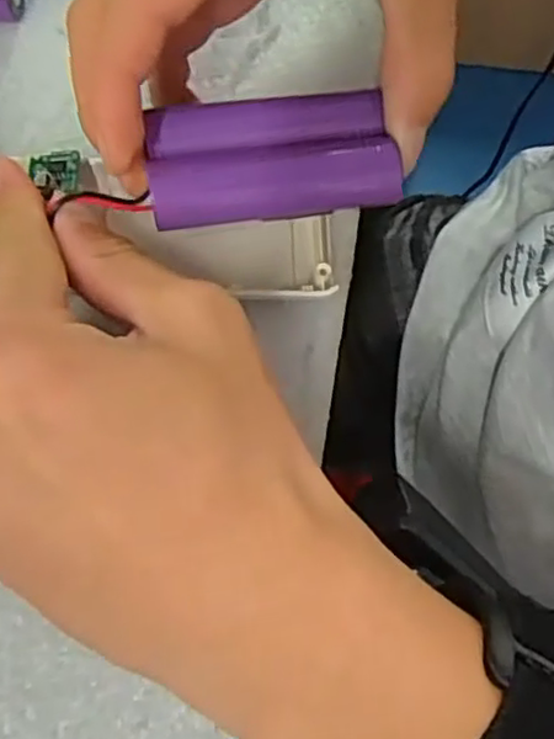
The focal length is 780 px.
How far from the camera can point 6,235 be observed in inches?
7.44

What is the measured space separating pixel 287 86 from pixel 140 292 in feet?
0.379

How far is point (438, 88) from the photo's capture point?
19.8 cm

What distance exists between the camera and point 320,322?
0.234 metres

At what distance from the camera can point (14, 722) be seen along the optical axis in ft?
0.678

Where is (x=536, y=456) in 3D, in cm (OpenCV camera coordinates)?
(11.3, 3.6, 33.6)

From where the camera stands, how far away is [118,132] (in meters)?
0.183

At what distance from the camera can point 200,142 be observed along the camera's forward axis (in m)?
0.206

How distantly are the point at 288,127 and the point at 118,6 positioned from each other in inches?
2.20

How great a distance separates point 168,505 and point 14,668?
81 mm

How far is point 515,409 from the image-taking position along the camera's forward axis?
1.140 feet

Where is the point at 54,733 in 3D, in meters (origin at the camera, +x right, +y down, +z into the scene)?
(-0.052, 0.086, 0.206)

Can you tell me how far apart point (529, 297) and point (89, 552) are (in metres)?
0.258

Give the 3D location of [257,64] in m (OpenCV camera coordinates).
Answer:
(-0.006, -0.105, 0.259)

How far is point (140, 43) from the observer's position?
175 millimetres

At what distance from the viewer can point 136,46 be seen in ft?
0.574
